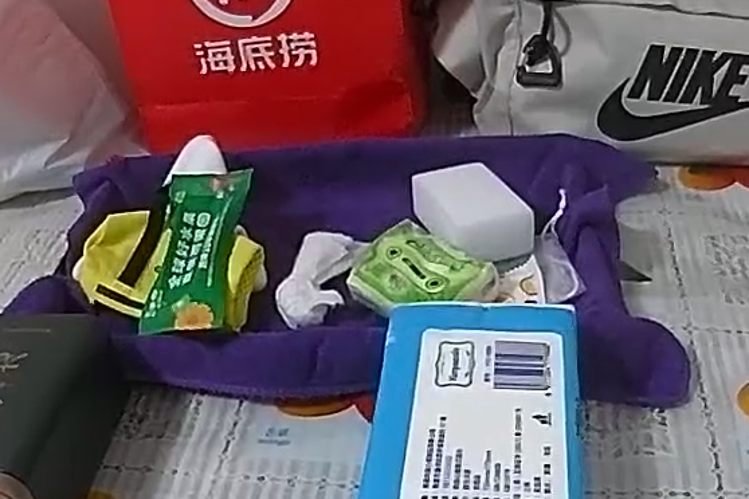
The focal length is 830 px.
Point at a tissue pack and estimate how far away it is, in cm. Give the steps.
Position in the image: (470, 454)
Edges: (360, 480), (583, 480)
Apparent span = 583 − 360 = 223 px
Real span ≈ 8.8 cm
Depth = focal length × real span ÷ apparent span = 830 × 8.8 ÷ 223 = 32.8 cm
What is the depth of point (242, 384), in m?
0.426
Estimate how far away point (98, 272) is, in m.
0.469
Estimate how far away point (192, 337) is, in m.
0.428
